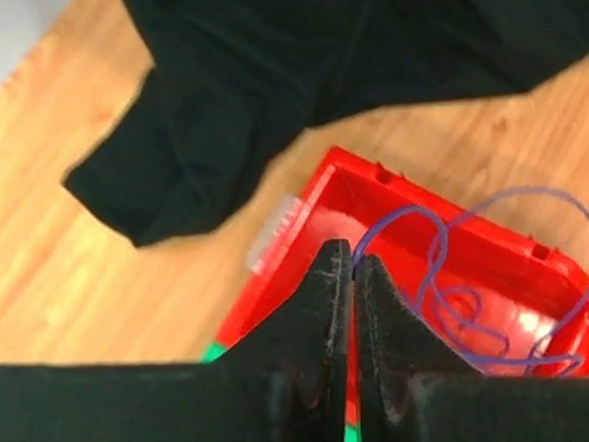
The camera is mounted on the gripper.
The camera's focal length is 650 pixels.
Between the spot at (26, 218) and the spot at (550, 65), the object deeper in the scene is the spot at (26, 218).
